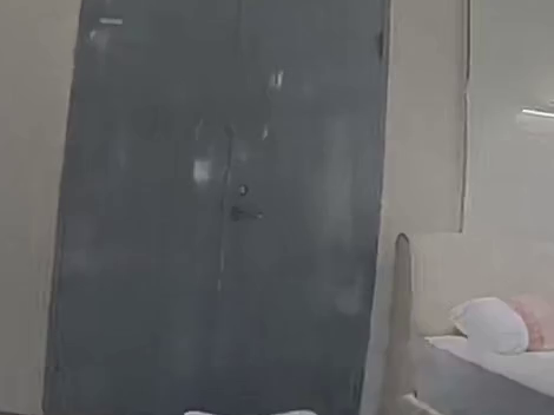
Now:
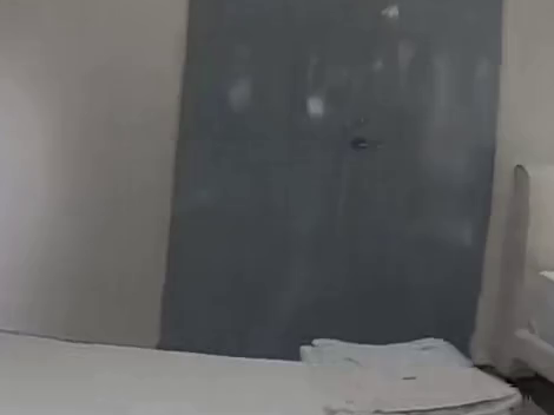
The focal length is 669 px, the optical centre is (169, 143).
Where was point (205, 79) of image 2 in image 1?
[89, 146]
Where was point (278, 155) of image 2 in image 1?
[160, 222]
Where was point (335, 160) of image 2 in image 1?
[216, 229]
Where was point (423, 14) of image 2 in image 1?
[307, 86]
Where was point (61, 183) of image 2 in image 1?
out of view
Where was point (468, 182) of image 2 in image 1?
[349, 249]
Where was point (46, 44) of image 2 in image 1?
out of view
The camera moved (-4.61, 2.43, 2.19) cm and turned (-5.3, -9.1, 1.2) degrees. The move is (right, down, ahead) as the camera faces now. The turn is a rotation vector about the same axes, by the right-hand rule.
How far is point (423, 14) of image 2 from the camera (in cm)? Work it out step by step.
Match in image 1: (307, 86)
Lens distortion: too large to triangulate
Estimated depth ~ 280.0 cm
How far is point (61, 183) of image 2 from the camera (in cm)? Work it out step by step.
Match in image 1: out of view, so can't triangulate
Estimated depth ~ 285.3 cm
